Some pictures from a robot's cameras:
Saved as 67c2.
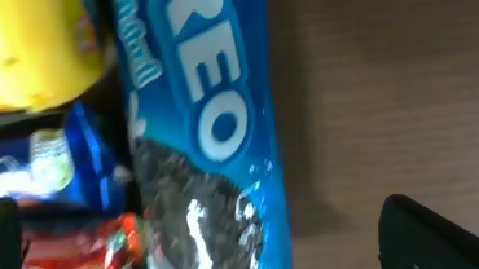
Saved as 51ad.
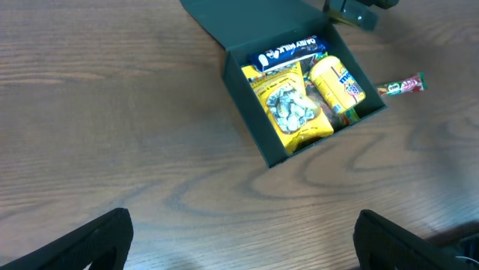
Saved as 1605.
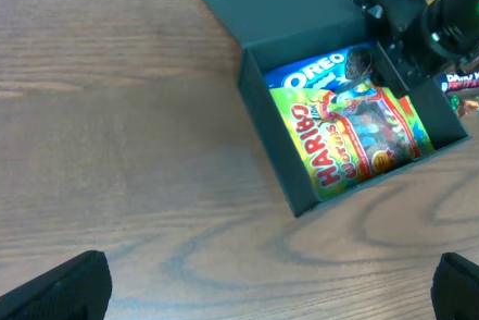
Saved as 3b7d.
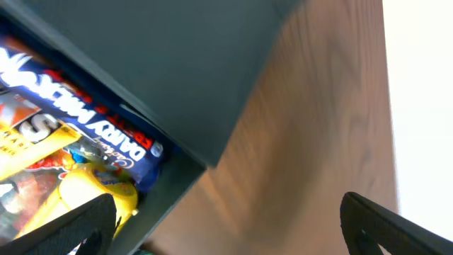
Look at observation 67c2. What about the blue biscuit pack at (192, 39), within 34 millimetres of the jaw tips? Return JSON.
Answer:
{"estimate": false}
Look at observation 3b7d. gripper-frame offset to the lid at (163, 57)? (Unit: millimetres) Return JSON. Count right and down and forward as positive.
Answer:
{"right_mm": -49, "down_mm": -46, "forward_mm": 113}
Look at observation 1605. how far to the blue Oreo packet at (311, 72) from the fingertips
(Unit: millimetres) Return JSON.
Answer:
{"estimate_mm": 360}
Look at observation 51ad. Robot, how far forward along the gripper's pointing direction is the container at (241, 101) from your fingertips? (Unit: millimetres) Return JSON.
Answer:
{"estimate_mm": 310}
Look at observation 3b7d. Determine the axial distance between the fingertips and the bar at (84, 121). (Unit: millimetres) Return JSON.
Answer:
{"estimate_mm": 66}
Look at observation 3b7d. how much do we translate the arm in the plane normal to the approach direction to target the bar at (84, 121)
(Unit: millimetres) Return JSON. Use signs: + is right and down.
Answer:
{"right_mm": -93, "down_mm": -12}
